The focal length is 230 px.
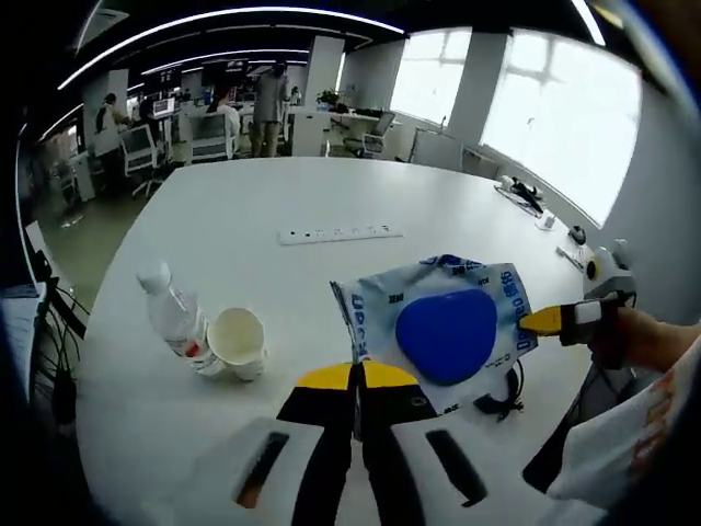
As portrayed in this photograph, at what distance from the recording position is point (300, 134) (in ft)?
8.827

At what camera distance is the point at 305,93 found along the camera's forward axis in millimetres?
4414

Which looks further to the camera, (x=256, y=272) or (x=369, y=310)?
(x=256, y=272)

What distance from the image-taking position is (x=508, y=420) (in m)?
0.238

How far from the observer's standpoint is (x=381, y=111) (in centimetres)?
293.9

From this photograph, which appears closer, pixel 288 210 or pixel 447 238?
pixel 288 210

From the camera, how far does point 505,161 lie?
2055mm

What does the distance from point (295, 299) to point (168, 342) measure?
0.220m

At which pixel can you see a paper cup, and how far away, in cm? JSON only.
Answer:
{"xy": [234, 340], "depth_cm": 25.6}

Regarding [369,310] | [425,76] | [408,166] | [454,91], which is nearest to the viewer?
[369,310]

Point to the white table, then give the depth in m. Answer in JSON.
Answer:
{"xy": [252, 273], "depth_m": 0.385}

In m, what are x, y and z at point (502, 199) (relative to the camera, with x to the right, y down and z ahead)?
(0.816, -0.344, 1.090)

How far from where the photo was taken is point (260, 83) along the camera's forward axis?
1781 millimetres

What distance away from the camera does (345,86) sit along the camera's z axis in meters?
4.927

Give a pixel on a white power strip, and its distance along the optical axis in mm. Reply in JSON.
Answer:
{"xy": [340, 233], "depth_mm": 519}

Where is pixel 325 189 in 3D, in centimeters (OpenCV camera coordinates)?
(-9.9, -22.2, 68.8)

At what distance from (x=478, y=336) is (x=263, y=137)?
2.818 m

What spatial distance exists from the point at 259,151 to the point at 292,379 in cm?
276.0

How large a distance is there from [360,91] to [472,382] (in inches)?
247.91

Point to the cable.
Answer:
(498,397)

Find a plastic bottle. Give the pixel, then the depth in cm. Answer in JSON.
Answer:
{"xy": [176, 317], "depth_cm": 16.0}

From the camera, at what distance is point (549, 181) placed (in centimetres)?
164.5
